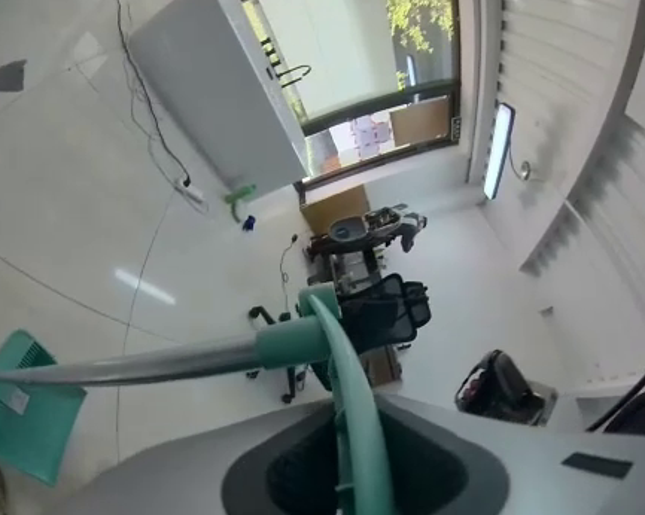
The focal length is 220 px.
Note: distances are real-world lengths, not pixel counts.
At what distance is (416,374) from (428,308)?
2.292 m

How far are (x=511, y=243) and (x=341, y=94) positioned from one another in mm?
5272

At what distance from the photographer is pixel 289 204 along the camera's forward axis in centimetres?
496.8

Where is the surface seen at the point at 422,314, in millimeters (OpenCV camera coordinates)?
(1203, 695, 2499)

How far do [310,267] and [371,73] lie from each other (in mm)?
4233

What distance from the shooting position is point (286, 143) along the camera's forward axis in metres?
2.399

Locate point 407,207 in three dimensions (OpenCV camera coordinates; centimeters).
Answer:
(180.4, -111.5, 462.5)

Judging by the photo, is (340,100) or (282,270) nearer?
(282,270)

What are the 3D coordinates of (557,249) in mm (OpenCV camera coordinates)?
(4465, -284, 2941)

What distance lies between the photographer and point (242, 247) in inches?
106.56

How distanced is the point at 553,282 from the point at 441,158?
3.958m

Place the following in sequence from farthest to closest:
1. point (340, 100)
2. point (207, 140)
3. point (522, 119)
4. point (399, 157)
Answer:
point (399, 157) → point (340, 100) → point (522, 119) → point (207, 140)

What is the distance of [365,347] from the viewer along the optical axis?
2.420 meters

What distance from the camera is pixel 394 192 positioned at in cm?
560.2

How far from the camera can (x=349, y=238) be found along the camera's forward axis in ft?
14.248

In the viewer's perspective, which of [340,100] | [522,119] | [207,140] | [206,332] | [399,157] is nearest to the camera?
[206,332]

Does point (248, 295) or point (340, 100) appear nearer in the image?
point (248, 295)

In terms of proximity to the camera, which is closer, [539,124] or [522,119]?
[539,124]

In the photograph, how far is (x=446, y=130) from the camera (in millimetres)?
4825

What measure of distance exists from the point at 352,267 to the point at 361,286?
622mm

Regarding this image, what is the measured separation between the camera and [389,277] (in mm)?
2652

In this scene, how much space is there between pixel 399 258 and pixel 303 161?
3627 millimetres

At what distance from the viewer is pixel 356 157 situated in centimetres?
539.5
